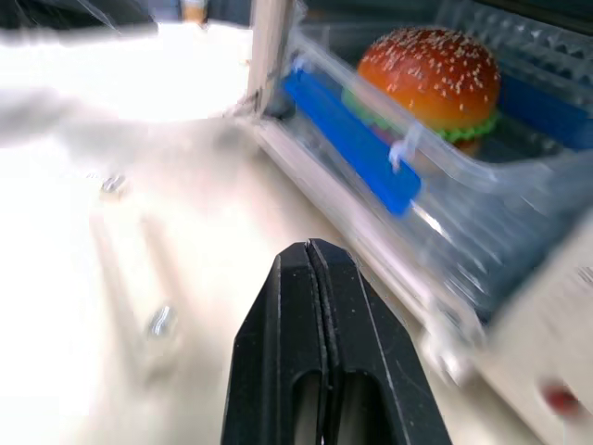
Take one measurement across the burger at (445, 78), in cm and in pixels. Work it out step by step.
Physical span ≈ 9.3 cm
Edge pixels: (388, 34), (495, 117)
Apparent span = sqrt((495 - 388)^2 + (117 - 34)^2) = 135 px
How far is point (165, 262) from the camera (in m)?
0.207
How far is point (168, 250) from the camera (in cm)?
21.4
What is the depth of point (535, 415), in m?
0.146
